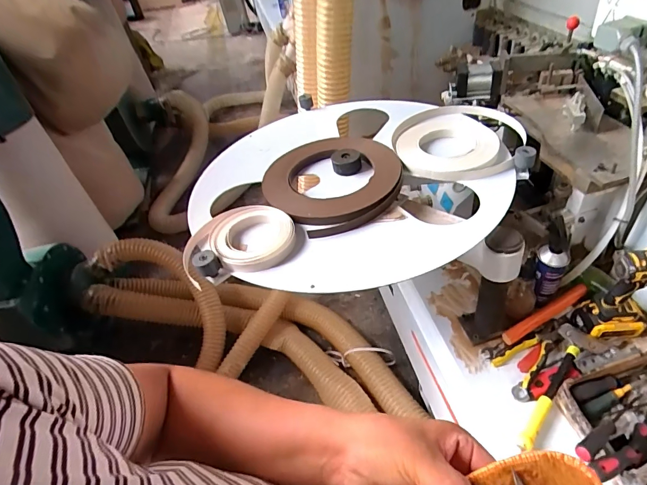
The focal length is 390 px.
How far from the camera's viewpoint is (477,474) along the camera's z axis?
0.840 feet

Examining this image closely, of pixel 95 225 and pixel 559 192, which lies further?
pixel 95 225

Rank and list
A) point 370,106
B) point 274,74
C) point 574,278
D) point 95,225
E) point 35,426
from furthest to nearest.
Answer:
point 274,74 > point 95,225 > point 370,106 > point 574,278 > point 35,426

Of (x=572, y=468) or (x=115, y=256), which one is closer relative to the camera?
(x=572, y=468)

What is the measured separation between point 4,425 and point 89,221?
1.89 metres

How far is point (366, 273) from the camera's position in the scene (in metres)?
0.68

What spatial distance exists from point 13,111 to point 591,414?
6.629 ft

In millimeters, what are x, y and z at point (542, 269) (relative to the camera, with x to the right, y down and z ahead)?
(519, 65, 877)

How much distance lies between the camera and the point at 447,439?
0.28 meters

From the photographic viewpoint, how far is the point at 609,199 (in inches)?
35.79

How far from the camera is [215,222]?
827 millimetres

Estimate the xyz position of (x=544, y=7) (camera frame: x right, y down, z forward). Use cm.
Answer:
(72.3, -76.8, 120.6)

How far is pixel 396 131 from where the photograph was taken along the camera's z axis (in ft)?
3.28

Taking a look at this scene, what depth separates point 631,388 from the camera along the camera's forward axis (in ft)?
2.49

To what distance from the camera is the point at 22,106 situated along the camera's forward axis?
156.9 centimetres

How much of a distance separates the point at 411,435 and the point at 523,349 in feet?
2.45

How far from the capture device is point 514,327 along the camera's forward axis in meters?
0.89

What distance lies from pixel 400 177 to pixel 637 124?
18.81 inches

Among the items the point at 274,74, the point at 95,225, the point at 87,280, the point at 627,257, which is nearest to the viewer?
the point at 627,257

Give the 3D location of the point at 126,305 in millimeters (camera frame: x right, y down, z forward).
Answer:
(-772, 251, 1639)

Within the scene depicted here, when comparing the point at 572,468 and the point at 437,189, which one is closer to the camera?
the point at 572,468

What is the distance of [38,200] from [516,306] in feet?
5.84

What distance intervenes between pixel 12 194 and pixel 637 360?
2.00 m
